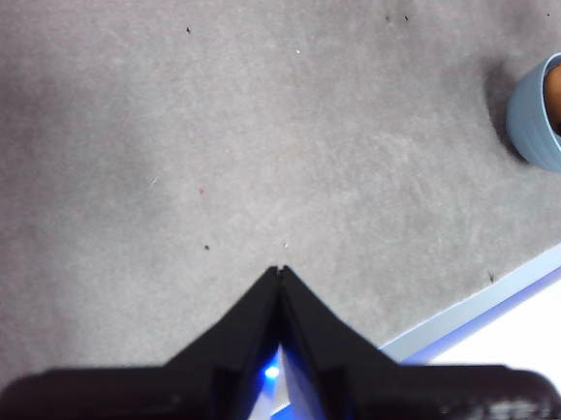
| the bowl located at column 536, row 125 left-right offset from the fingertips | Right 232 mm |
| forward TCP travel left to the bowl located at column 536, row 125 | 292 mm |
